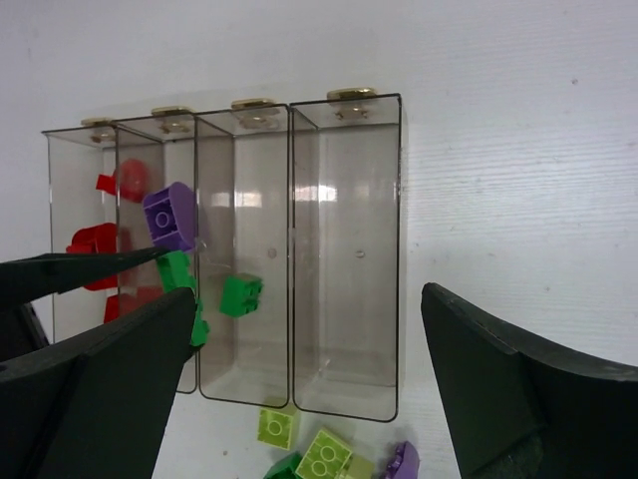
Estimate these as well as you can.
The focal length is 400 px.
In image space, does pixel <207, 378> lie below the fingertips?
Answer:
Yes.
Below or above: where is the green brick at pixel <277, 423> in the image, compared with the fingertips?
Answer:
The green brick at pixel <277, 423> appears below the fingertips in the image.
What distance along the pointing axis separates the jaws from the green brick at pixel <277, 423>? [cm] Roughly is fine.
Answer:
Approx. 2 cm.
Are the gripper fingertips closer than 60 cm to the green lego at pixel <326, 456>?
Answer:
yes
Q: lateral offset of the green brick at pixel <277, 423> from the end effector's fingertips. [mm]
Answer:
32 mm to the left or so.
